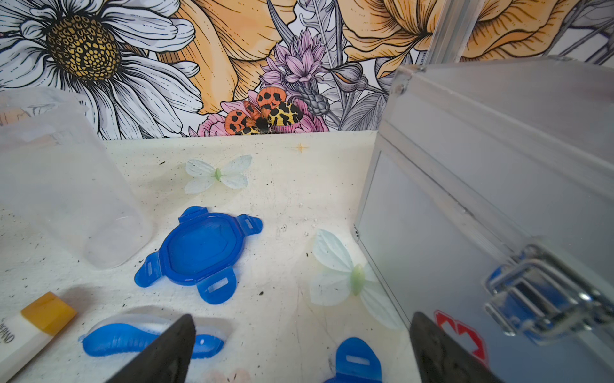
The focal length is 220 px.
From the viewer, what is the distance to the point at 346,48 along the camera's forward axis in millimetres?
363

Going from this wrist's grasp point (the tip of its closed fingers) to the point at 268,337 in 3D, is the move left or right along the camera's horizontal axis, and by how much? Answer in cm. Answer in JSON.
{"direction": "left", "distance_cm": 2.7}

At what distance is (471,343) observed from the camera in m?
0.12

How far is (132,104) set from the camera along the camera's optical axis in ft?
1.27

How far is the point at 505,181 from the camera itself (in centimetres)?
9.0

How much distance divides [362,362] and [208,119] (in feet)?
1.41

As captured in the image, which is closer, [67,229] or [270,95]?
[67,229]

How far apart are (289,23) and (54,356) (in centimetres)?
44.0

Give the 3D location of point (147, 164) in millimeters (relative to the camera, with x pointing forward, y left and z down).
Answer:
(348, 249, -53)

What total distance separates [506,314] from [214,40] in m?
0.44

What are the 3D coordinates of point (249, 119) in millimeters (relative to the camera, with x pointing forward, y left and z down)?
(427, 102, -150)

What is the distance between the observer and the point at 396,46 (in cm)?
36.7

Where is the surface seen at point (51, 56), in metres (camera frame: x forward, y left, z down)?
(0.333, 0.388, -0.209)

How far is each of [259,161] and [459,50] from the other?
1.185 ft

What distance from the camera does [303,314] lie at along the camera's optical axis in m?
0.19

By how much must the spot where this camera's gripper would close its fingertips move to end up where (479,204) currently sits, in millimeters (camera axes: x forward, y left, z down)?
(6, -83, -49)

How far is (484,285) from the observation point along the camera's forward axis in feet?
0.34

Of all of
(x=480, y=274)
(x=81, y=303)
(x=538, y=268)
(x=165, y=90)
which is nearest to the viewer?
(x=538, y=268)

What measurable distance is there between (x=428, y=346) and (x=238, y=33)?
41.6 cm

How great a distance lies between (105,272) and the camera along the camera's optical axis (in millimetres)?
218

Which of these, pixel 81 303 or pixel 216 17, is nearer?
pixel 81 303

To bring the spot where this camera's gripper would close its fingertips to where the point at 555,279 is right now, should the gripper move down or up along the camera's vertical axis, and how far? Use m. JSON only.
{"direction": "up", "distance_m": 0.024}

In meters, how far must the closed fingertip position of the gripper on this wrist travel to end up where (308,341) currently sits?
0.10

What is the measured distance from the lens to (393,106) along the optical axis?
5.68 inches

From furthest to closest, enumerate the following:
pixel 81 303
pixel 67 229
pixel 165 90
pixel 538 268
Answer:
pixel 165 90 → pixel 81 303 → pixel 67 229 → pixel 538 268

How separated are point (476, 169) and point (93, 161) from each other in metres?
0.26
